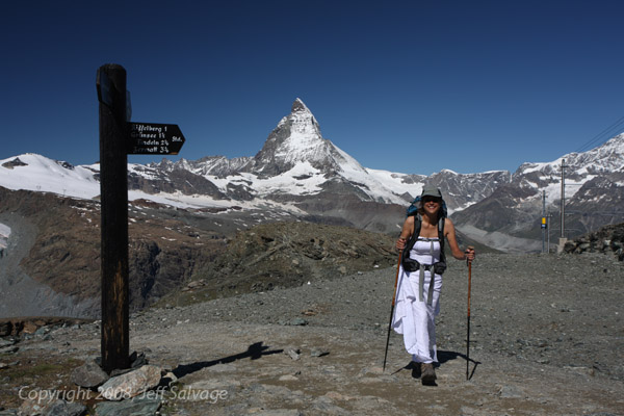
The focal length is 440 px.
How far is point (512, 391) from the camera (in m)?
5.570
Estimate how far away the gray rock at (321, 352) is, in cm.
788.7
